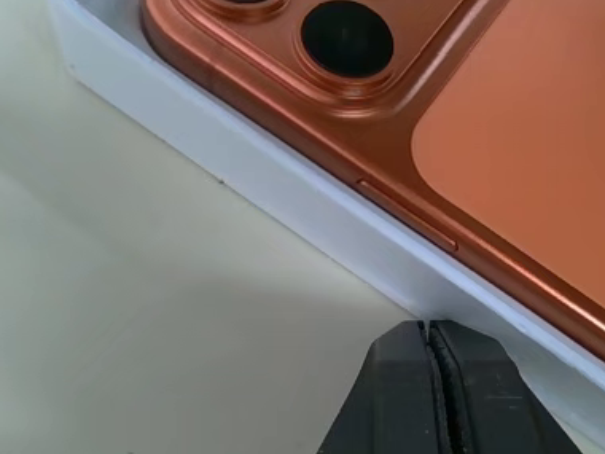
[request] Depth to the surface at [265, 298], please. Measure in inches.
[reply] 4.0 in.
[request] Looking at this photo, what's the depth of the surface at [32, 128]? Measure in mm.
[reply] 106 mm from the camera.
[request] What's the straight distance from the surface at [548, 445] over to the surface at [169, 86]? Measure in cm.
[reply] My estimate is 7.0 cm.
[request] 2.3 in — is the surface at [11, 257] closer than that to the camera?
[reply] no
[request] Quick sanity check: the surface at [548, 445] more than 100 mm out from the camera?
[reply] no
